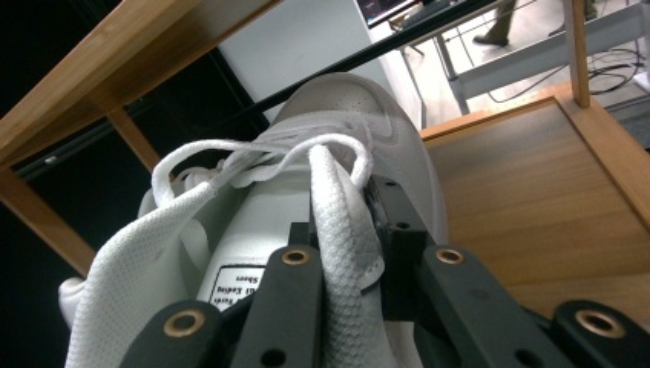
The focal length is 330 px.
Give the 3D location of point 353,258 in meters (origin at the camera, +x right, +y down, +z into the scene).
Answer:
(0.007, 0.018, 0.078)

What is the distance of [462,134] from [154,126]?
1.467 meters

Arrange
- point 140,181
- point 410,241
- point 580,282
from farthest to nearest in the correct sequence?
point 140,181
point 580,282
point 410,241

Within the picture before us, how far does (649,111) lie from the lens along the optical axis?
138.1cm

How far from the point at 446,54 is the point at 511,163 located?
1506 mm

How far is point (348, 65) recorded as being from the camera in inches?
45.60

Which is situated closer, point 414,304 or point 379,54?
point 414,304

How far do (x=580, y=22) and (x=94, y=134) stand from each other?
1433mm

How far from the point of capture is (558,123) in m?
0.252

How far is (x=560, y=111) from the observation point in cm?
26.4

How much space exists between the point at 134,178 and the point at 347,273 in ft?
4.820

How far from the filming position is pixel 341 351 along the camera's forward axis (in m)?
0.070

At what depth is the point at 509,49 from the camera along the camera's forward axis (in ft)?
5.268

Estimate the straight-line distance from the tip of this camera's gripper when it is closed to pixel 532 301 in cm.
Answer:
11.3

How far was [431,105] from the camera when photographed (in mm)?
2387

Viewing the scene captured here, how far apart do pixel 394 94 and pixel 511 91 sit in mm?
719

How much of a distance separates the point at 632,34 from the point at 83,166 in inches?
88.20

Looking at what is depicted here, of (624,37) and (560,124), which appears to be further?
(624,37)

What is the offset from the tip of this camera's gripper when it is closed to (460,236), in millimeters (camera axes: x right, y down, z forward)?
(78, 27, 98)

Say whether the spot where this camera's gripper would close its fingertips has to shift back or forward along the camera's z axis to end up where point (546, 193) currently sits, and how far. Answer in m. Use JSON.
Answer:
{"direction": "forward", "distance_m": 0.091}

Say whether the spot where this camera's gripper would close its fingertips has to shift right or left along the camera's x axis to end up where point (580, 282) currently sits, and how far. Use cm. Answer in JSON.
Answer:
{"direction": "right", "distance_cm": 11.1}

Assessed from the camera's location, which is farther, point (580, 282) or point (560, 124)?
point (560, 124)

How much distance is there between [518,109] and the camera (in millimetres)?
292

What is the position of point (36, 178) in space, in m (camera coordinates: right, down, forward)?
(-0.908, -0.015, 1.041)

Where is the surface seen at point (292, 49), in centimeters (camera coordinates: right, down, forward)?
(-17.1, -70.6, 175.6)

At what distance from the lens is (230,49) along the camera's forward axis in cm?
186.1

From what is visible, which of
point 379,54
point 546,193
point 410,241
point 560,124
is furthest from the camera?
point 379,54
